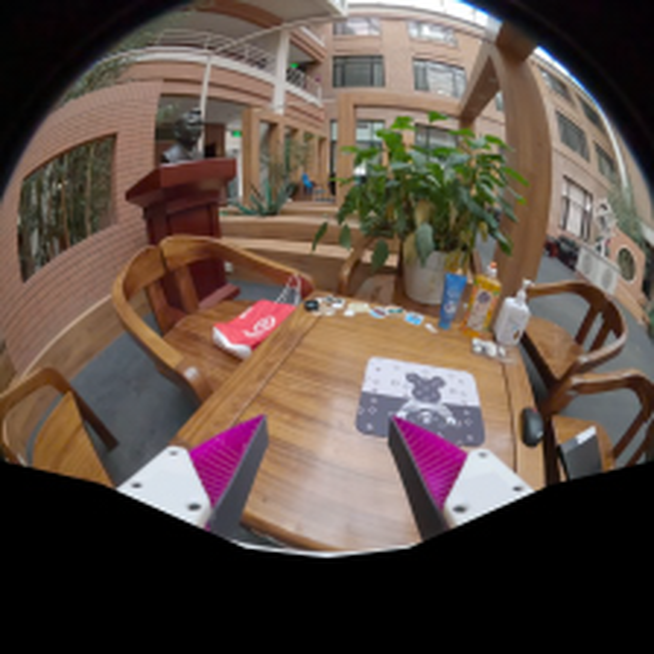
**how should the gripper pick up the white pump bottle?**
Grip it around the body, keep it upright and avoid pressing the pump.

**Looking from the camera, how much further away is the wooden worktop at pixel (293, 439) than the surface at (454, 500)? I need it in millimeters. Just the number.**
329

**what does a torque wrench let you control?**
How tightly a fastener is turned

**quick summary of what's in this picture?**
A gripper with two magenta-lined fingers is over a wooden table holding a bear-print mat, bottles and a potted plant, with wooden chairs around it and brick buildings behind.

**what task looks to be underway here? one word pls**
Unclear

